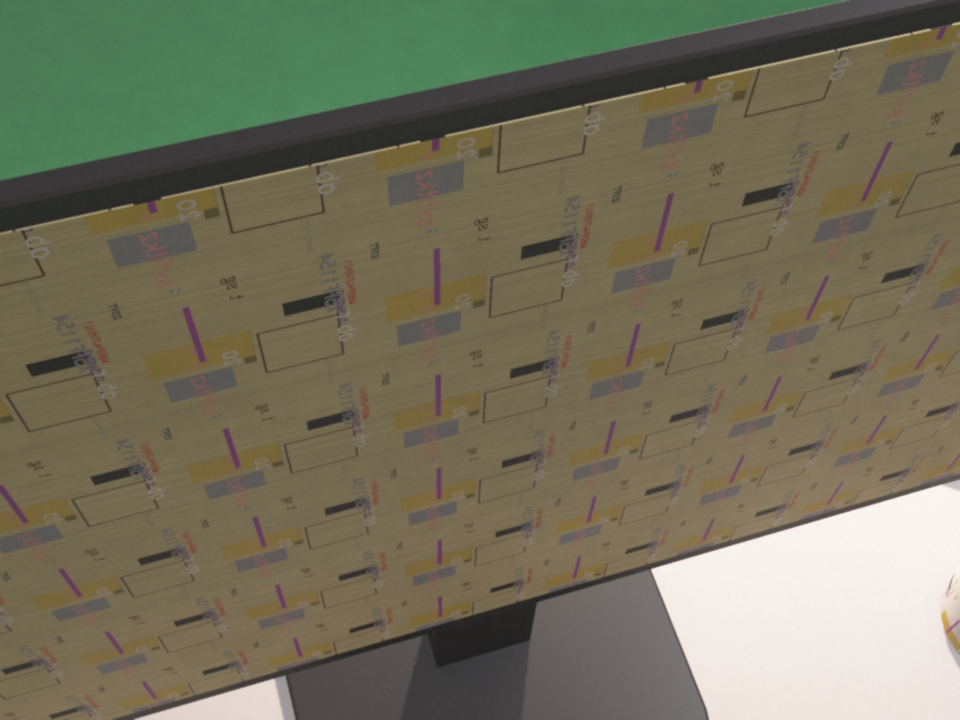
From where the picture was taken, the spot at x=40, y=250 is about 28.6 centimeters away.
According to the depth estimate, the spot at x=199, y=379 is 35.2 centimeters from the camera.
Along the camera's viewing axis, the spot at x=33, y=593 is 43.6 centimeters out.
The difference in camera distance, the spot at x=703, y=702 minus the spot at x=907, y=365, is 18.8 centimeters.
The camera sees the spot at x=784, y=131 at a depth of 33.5 centimeters.
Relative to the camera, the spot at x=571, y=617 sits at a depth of 71.1 centimeters.
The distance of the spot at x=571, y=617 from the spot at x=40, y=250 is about 48.5 centimeters.
